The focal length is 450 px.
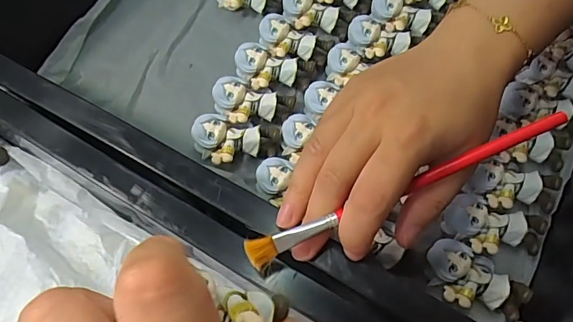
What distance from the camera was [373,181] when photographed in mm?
194

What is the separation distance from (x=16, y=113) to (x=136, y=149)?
7.8cm

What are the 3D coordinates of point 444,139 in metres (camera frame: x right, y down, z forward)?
(0.072, -0.010, 0.202)

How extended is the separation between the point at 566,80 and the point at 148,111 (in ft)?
1.059

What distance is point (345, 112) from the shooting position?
219mm

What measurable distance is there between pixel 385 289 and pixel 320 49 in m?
0.218

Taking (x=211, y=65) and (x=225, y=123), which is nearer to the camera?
(x=225, y=123)

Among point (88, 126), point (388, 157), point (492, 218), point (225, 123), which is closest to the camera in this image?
point (388, 157)

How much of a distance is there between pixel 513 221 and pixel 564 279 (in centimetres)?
4.8

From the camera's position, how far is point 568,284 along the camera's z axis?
28.2 centimetres

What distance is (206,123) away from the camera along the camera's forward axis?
32.9 centimetres

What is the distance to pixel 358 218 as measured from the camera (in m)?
0.195

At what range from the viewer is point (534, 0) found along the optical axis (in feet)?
0.737

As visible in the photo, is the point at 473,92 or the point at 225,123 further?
the point at 225,123

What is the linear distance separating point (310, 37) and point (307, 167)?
17.3 centimetres

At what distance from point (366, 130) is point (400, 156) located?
0.068 feet

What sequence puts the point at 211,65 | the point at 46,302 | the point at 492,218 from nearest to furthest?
the point at 46,302 → the point at 492,218 → the point at 211,65

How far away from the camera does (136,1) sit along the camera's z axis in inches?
16.10

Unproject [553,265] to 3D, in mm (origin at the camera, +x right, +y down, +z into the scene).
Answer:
(179, 70, 299)

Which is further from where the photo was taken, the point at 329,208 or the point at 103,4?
the point at 103,4

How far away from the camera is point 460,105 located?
0.673ft

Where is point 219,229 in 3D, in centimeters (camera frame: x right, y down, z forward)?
(-3.4, 3.4, 23.5)

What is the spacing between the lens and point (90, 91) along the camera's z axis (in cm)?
37.2
